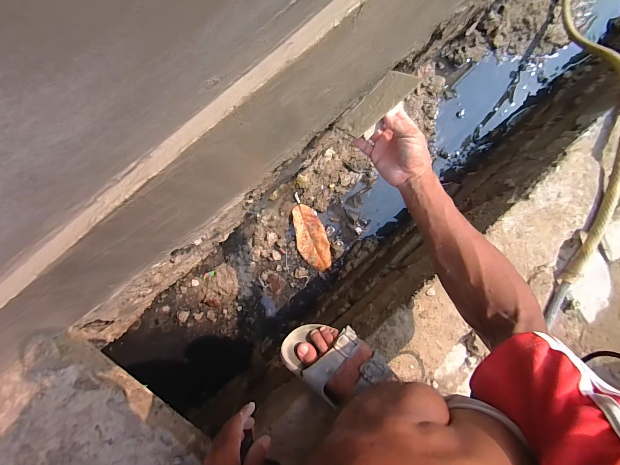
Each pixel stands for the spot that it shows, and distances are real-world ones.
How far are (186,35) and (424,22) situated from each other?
1.258 ft

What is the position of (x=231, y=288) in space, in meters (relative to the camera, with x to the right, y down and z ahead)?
(-0.230, 0.164, 0.863)

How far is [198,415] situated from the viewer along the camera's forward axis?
0.78m

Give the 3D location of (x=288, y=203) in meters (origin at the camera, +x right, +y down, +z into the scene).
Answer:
(-0.065, -0.086, 0.884)

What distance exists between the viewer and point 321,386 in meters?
0.47

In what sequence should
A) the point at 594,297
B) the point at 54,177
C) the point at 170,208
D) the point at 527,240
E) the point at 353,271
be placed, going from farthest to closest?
the point at 353,271 → the point at 594,297 → the point at 527,240 → the point at 170,208 → the point at 54,177

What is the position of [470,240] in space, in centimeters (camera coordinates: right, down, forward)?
(21.0, 1.1, 38.7)

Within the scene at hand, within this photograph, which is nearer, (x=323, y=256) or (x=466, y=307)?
(x=466, y=307)

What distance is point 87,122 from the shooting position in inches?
7.24

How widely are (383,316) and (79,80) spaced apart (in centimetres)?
50.6

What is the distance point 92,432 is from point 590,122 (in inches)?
38.77

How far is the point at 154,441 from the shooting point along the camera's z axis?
1.444 feet

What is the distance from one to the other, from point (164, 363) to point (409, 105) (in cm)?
105.0

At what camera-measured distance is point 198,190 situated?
0.36 m

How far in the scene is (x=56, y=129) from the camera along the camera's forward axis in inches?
6.79

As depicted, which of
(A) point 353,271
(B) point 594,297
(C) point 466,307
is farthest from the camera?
(A) point 353,271

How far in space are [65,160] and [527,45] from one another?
3.820 ft

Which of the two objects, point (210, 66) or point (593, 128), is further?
point (593, 128)

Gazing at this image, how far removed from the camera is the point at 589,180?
0.53 metres

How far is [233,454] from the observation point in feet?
1.19

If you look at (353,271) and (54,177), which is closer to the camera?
(54,177)

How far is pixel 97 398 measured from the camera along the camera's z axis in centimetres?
41.4

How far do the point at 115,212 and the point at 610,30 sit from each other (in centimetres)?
135.5
